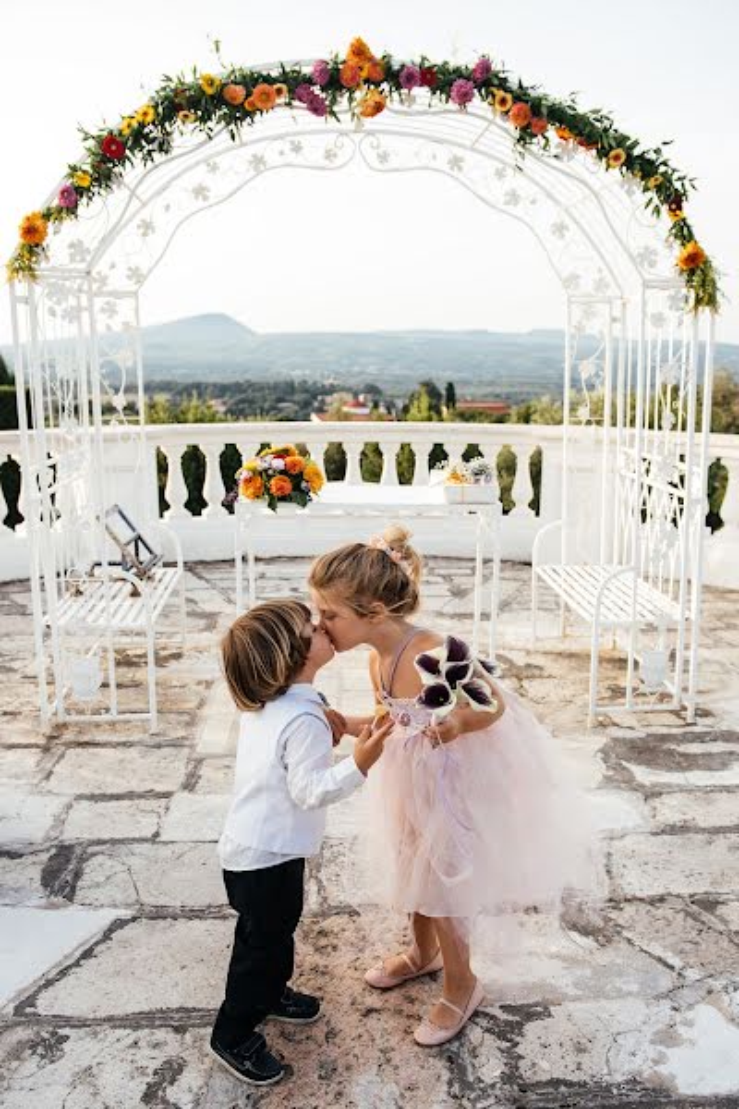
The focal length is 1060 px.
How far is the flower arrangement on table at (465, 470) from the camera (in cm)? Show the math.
Edge pixels: (430, 477), (491, 469)
Actual size ≈ 31.9 cm
Size in pixels = √((491 − 430)² + (477 − 469)²) = 62 px
Distance = focal length × actual size ÷ size in pixels = 1060 × 31.9 ÷ 62 = 545.4 cm
